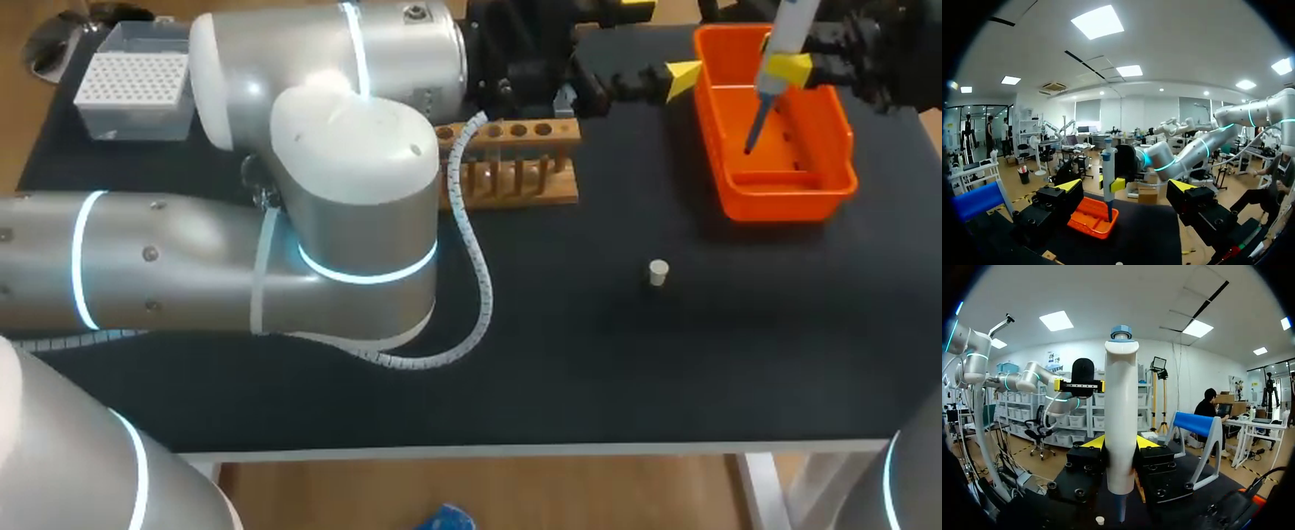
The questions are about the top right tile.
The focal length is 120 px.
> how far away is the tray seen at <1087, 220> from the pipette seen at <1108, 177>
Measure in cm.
36.7
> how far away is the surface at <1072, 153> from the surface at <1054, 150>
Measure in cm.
71.8
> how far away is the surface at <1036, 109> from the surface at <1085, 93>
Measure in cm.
229.3
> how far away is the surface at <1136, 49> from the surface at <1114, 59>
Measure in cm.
56.5
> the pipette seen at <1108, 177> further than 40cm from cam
No
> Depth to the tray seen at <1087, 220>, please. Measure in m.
0.418
